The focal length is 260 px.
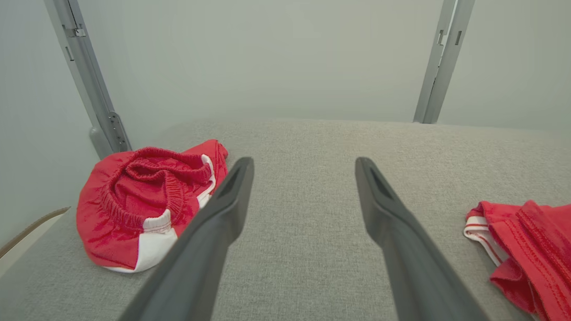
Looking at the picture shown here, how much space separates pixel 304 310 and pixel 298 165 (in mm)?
182

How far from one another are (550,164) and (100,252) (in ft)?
1.815

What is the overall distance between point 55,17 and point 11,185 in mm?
401

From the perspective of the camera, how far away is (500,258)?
21.5 cm

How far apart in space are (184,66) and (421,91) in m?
0.698

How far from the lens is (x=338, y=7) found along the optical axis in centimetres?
62.0

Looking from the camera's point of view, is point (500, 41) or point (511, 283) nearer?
point (511, 283)

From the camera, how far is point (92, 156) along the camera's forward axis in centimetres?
73.1

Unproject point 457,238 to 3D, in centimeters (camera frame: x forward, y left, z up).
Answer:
(23.9, -16.6, -7.6)

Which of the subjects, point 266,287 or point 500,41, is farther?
point 500,41

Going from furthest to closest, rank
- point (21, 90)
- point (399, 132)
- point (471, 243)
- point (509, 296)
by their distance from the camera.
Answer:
point (21, 90) → point (399, 132) → point (471, 243) → point (509, 296)

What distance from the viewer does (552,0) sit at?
0.549m

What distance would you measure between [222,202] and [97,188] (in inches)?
9.74

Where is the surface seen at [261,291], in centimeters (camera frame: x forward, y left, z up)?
(21.0, 2.0, -10.7)

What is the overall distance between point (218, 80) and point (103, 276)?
2.083 feet

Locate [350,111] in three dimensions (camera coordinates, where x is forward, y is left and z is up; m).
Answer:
(0.766, -0.200, 0.151)

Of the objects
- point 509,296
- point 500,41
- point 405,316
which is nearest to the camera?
point 405,316

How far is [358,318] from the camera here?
19.2 cm

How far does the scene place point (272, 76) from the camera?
28.92 inches

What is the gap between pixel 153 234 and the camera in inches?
9.20

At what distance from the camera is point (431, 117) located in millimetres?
754

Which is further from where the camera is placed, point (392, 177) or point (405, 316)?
point (392, 177)

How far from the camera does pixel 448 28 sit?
617mm
